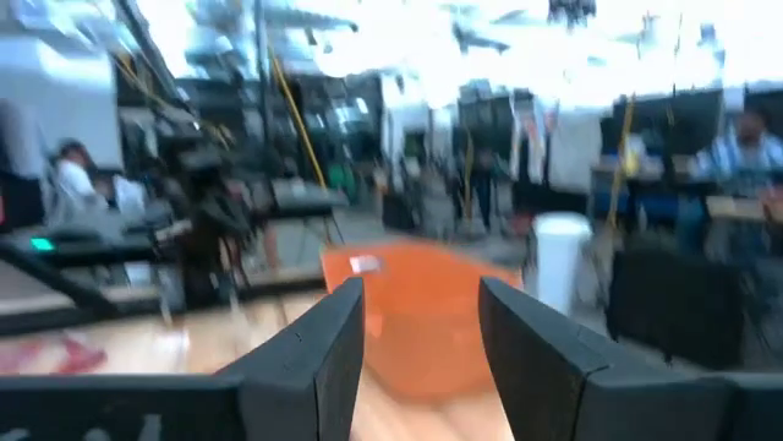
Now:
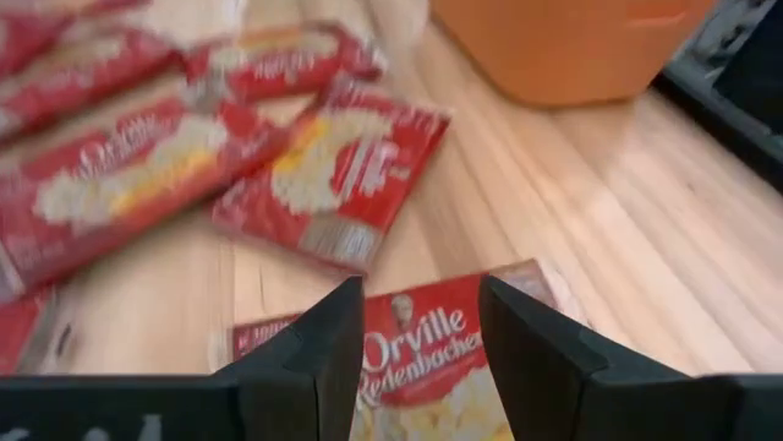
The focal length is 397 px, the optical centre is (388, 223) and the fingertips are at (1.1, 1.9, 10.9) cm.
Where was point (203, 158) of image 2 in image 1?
out of view
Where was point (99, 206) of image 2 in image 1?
out of view
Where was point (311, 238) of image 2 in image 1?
out of view
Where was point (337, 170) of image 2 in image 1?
out of view
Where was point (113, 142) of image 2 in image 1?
out of view
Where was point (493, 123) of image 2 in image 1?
[385, 418]
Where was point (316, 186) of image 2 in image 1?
out of view
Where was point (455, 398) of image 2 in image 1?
out of view
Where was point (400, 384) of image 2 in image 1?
out of view
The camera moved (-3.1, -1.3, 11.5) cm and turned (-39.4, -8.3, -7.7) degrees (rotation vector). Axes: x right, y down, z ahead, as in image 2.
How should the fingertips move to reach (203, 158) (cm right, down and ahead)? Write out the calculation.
In image 1: out of view, so can't triangulate
Estimated depth: about 24.8 cm
Right of the camera = (x - centre x) * depth / focal length = (203 - 388) * 24.8 / 397 = -11.6 cm
Down from the camera = (y - centre y) * depth / focal length = (158 - 223) * 24.8 / 397 = -4.1 cm
From the fingertips = (right, down, depth) - fingertips = (-11.6, -4.1, 24.8) - (1.1, 1.9, 10.9) = (-12.7, -6.0, 13.9) cm
Would closing now pinch that exact spot? no
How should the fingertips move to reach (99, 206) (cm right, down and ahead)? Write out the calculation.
In image 1: out of view, so can't triangulate
Estimated depth: about 22.1 cm
Right of the camera: about -16.3 cm
Down from the camera: about -1.0 cm
From the fingertips = (right, down, depth) - fingertips = (-16.3, -1.0, 22.1) - (1.1, 1.9, 10.9) = (-17.4, -2.9, 11.2) cm
Would closing now pinch that exact spot? no
